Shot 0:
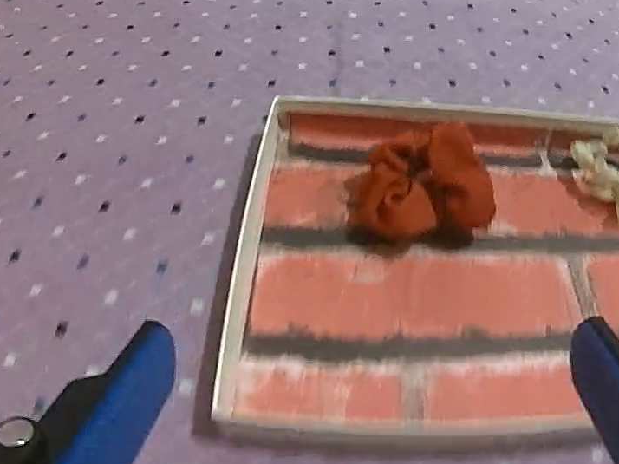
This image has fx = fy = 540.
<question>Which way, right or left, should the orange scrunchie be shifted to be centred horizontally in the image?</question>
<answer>left</answer>
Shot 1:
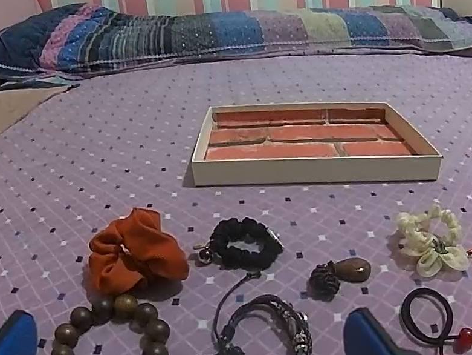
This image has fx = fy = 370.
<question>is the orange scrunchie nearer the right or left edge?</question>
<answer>left</answer>
